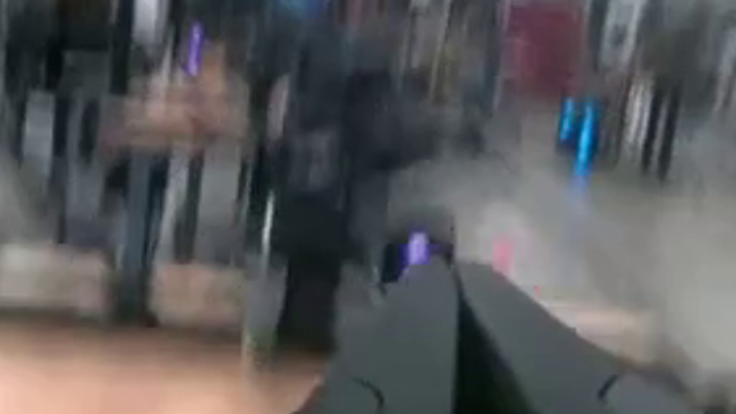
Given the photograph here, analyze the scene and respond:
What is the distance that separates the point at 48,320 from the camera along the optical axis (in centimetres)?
86.8

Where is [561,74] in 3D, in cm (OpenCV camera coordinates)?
(93.2, -63.8, 405.8)

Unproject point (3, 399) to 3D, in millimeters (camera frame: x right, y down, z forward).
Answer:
(-302, 159, 708)

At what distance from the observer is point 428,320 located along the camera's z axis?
3.37 inches

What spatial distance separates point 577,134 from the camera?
414.6 centimetres

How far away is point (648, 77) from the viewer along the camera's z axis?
161.61 inches

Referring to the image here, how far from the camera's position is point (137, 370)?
80.1cm

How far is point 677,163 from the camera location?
13.692 feet

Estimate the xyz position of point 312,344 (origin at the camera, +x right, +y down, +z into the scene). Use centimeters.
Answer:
(-5.5, 13.6, 85.3)

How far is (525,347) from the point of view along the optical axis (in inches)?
3.12

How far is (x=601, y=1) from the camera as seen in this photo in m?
4.008

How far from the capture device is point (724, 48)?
4.071 m
